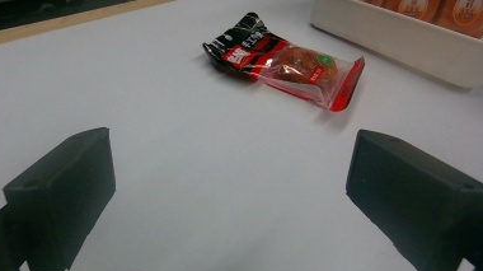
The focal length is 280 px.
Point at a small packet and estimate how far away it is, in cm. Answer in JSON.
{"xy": [313, 75], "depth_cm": 26.0}
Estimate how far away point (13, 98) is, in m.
0.232
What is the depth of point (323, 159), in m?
0.218
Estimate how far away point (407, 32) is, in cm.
30.2
